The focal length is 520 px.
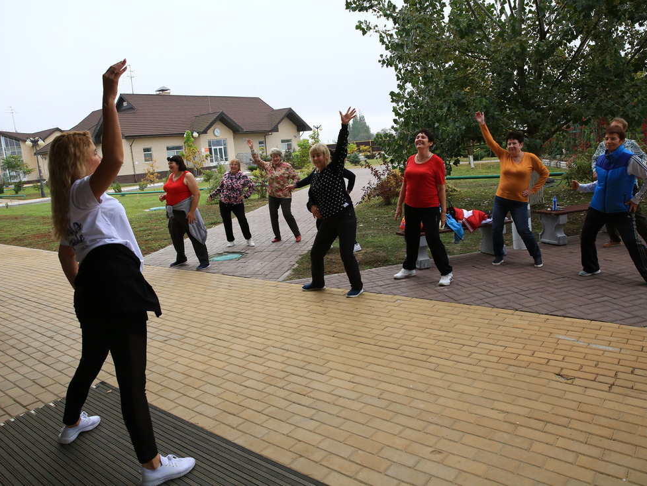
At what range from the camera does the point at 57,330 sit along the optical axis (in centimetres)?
606

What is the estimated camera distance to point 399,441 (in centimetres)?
327

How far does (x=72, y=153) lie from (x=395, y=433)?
2558 millimetres

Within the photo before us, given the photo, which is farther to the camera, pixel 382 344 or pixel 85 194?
pixel 382 344

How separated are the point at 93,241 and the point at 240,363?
2.25 meters

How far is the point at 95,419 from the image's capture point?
3.67 m

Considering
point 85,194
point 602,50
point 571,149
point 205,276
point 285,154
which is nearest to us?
point 85,194

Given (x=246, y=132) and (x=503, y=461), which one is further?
(x=246, y=132)

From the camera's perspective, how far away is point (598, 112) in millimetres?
9700

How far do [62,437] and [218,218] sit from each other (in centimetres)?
1262

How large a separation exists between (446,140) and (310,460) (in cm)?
828

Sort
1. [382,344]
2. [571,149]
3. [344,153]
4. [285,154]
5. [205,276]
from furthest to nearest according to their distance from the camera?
[285,154] > [571,149] > [205,276] > [344,153] > [382,344]

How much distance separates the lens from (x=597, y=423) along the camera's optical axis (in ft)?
10.9

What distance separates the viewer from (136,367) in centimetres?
281

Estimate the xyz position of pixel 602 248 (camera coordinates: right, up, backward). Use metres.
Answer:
(4.27, -0.08, -8.07)

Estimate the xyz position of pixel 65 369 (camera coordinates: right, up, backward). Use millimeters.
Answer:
(-2411, -1184, -4860)

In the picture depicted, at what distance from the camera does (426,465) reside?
300 cm

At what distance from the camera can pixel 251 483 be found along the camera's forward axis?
9.70ft

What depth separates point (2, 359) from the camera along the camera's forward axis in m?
5.20

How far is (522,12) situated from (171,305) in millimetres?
9227

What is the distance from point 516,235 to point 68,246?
22.7ft

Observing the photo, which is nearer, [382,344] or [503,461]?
[503,461]

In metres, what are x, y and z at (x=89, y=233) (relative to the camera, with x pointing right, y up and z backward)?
(-1.27, 0.05, -2.81)
